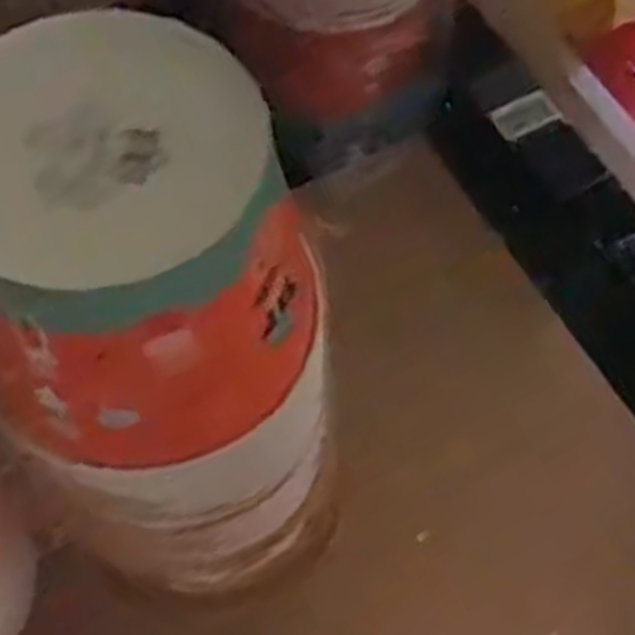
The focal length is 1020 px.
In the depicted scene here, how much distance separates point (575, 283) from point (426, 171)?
152 mm

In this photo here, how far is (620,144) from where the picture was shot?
0.81 metres

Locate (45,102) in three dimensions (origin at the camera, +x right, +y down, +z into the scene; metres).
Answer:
(-0.102, -0.080, 0.399)

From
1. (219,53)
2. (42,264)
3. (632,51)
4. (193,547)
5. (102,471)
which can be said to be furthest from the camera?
(632,51)

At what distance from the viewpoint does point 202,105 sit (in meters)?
0.40

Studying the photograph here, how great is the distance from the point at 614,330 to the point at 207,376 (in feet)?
1.25

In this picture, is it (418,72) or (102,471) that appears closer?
(102,471)

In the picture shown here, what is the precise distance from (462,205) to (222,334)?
0.41 m

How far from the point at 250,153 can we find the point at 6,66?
0.317 ft

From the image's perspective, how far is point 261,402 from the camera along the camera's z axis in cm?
46.9

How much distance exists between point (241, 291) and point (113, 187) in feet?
0.20

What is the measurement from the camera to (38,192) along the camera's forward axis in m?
0.38

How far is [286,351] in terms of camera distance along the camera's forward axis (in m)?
0.46

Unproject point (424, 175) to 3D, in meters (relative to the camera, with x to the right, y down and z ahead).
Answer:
(0.085, -0.111, 0.809)

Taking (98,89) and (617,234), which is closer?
(98,89)

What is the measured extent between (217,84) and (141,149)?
0.128ft

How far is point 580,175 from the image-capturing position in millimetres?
750

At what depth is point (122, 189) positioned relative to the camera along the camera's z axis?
39.0cm

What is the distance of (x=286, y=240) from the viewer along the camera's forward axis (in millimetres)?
423

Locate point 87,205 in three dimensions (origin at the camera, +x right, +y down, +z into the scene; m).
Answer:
(-0.084, -0.041, 0.386)

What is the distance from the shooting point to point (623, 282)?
716 millimetres

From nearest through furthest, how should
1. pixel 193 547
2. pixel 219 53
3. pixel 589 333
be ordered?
pixel 219 53 < pixel 193 547 < pixel 589 333

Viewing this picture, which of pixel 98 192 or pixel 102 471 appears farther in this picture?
pixel 102 471
